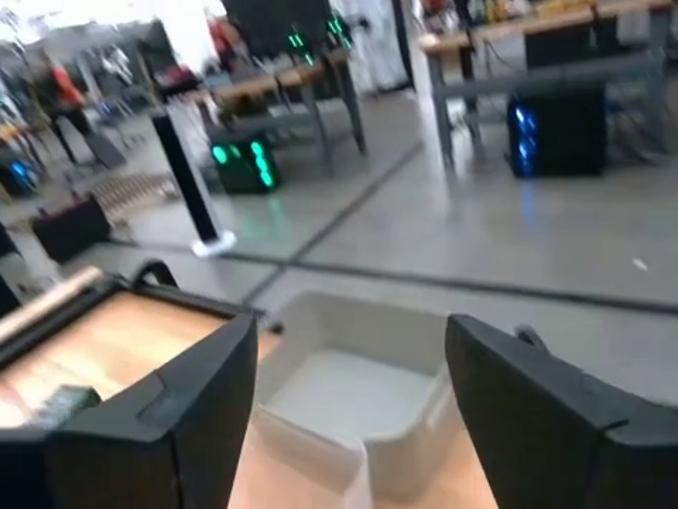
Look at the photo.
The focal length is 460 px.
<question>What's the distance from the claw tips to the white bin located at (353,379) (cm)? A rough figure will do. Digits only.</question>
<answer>37</answer>
